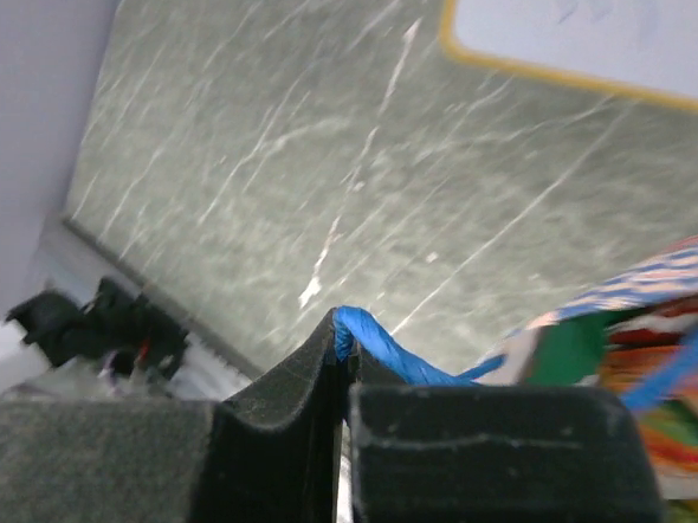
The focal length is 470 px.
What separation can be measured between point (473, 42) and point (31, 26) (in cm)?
67.4

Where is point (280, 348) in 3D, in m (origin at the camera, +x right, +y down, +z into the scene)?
(-0.080, 0.103, 0.554)

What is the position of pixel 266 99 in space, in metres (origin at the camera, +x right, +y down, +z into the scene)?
(-0.098, -0.194, 0.561)

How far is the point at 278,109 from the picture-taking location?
552 millimetres

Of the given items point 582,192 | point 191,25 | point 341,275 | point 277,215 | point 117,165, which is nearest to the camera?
point 582,192

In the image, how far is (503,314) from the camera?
420 millimetres

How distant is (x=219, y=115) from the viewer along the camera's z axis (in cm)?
60.2

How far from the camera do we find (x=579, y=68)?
30.3cm

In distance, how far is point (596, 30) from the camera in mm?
301

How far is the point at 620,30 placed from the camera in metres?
0.302

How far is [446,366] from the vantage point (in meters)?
0.448

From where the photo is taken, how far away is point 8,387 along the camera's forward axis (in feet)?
1.784

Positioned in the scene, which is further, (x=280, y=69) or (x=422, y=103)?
(x=280, y=69)

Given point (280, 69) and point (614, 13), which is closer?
point (614, 13)

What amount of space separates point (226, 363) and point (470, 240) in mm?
350

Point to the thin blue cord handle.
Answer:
[390,348]

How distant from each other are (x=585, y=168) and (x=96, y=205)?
0.698m

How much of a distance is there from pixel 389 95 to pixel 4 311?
77.3 cm
